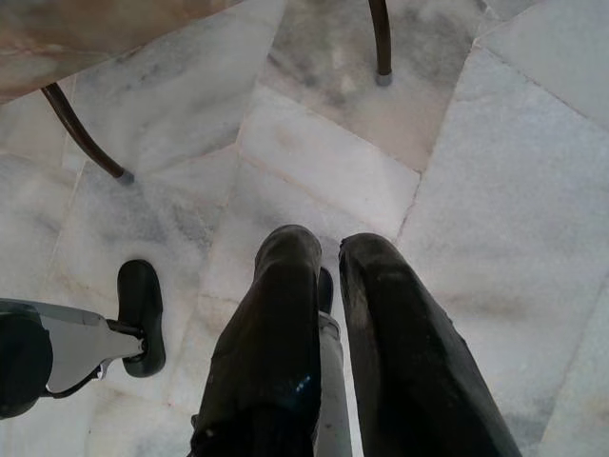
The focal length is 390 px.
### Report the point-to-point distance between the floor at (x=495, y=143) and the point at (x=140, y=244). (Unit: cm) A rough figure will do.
62

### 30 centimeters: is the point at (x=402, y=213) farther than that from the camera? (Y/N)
Y

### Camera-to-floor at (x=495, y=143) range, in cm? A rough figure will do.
62

